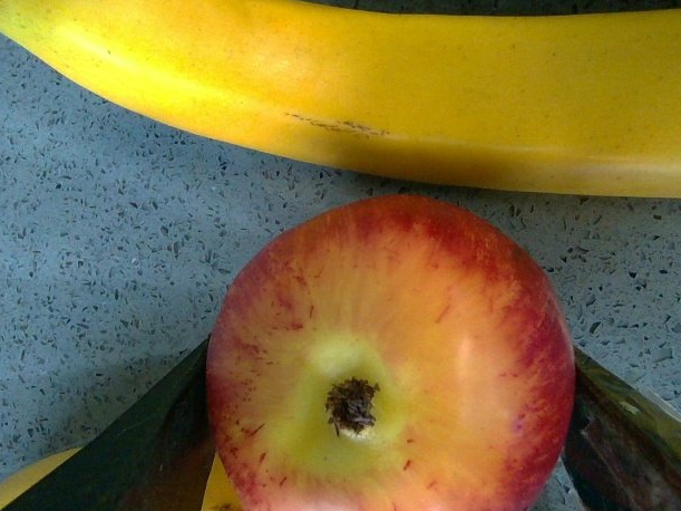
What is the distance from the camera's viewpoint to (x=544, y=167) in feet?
0.32

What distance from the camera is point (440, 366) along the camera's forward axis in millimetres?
65

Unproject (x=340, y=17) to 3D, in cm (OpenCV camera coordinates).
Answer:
(0.0, -5.5, 10.3)

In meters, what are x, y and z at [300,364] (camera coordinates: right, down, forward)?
(-0.006, 0.017, 0.069)

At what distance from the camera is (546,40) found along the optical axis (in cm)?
9.4

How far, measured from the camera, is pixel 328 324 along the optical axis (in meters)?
0.07

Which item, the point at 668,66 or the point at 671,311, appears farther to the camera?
the point at 671,311

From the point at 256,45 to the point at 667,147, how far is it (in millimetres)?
86

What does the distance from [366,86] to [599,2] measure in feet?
0.26

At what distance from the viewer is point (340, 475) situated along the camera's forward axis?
2.60 inches

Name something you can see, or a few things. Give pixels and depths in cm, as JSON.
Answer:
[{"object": "apple", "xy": [391, 364], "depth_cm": 6.6}]

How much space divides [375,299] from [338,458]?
25 mm

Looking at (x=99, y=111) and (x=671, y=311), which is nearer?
(x=671, y=311)

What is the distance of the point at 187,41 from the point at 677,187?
0.347ft

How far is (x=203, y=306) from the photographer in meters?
0.14

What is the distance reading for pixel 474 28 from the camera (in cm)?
9.9

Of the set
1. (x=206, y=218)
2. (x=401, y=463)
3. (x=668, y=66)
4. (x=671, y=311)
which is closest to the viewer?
(x=401, y=463)

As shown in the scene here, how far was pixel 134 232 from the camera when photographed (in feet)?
0.50
